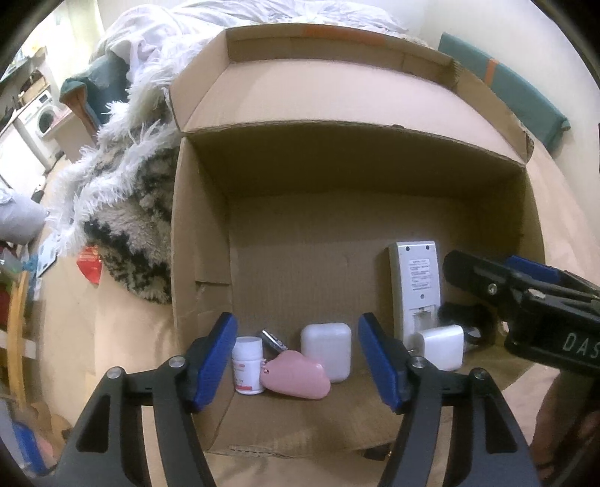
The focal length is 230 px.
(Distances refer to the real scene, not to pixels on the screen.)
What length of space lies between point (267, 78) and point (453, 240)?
0.24m

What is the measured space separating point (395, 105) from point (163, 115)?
0.632 ft

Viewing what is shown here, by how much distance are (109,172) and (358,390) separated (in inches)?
12.50

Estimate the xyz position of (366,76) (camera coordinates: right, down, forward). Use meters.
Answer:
(0.064, -0.167, 0.162)

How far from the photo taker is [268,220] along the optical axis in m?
0.21

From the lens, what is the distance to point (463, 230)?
216 mm

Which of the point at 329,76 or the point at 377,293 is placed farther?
the point at 377,293

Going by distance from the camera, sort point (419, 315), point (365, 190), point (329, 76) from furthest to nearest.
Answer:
point (365, 190), point (419, 315), point (329, 76)

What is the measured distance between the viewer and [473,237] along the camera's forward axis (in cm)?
21.5

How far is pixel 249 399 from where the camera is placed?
0.510 ft

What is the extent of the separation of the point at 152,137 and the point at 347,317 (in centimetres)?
23.8

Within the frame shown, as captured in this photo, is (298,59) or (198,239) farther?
(298,59)

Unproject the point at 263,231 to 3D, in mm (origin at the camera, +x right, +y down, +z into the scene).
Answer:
(-31, -21, 207)

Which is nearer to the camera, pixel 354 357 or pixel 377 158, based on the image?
pixel 377 158

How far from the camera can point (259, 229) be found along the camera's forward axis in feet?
0.68

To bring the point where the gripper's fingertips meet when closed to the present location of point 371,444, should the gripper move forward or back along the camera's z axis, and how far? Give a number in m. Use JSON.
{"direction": "back", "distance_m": 0.039}

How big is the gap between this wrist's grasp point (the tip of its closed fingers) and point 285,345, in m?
0.08

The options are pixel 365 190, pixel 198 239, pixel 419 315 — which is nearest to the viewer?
pixel 198 239

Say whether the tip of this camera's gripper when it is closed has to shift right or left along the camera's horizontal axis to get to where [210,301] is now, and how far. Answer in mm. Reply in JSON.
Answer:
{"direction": "left", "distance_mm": 58}

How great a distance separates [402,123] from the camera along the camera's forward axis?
116mm

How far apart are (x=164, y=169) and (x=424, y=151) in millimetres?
202

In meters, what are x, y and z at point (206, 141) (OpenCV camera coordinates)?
(-0.053, -0.065, 0.114)

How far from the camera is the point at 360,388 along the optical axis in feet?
0.54

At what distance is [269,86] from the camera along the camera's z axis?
0.451 ft

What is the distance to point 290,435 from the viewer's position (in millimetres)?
108

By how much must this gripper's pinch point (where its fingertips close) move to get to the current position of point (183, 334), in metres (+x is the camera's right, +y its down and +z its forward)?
(-0.055, 0.004, -0.033)

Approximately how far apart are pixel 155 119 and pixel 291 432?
10.65 inches
